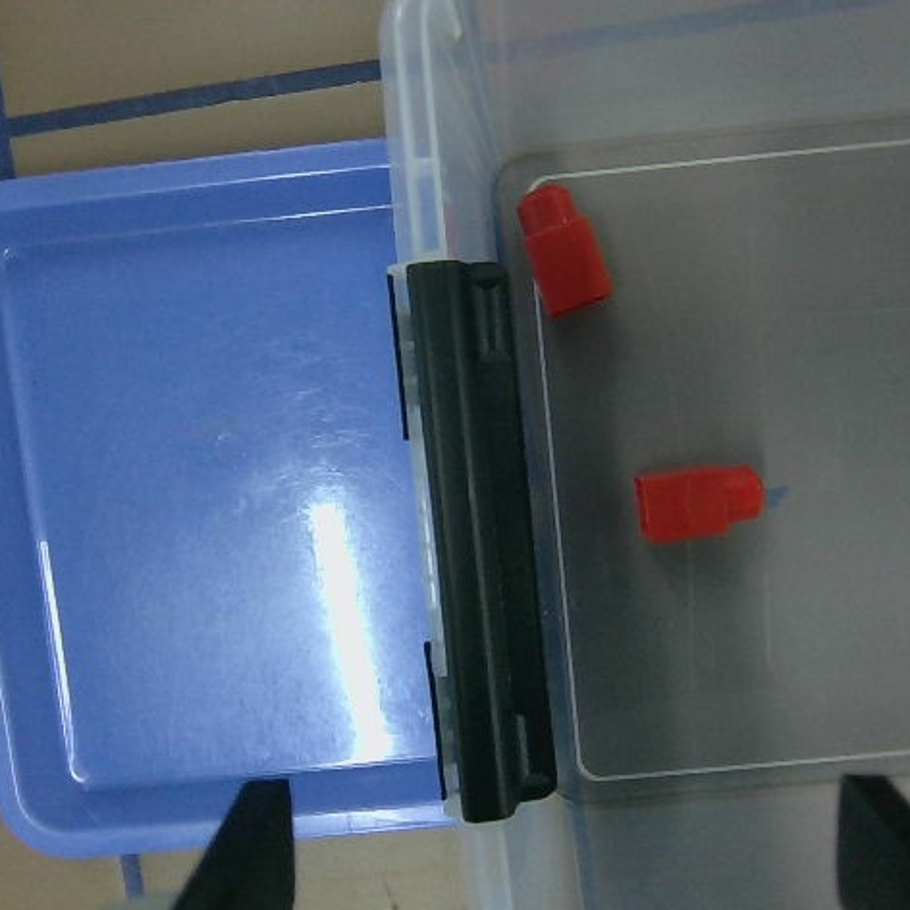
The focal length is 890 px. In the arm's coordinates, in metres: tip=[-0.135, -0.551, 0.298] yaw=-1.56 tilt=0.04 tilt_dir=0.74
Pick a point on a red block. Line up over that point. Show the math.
Red block: at (562, 245)
Spot straight below the gripper: (548, 609)
Gap right in the image ≈ 0.011 m
Gap up in the image ≈ 0.139 m
Image right, in the arm's axes = (cos(yaw), sin(yaw)) = (cos(-1.56), sin(-1.56)) = (0.011, -1.000)
Image up, in the arm's axes = (-sin(yaw), cos(yaw)) = (1.000, 0.011)
Move = gap right × image right + gap up × image up = 0.011 × (0.011, -1.000) + 0.139 × (1.000, 0.011) = (0.139, -0.009) m
Target = tip + move = (-0.135, -0.551) + (0.139, -0.009) = (0.004, -0.560) m
Distance to move = √(0.139² + (-0.009)²) = 0.139 m
Lined up already (within 0.02 m)? 0.139 ≥ 0.02, so no
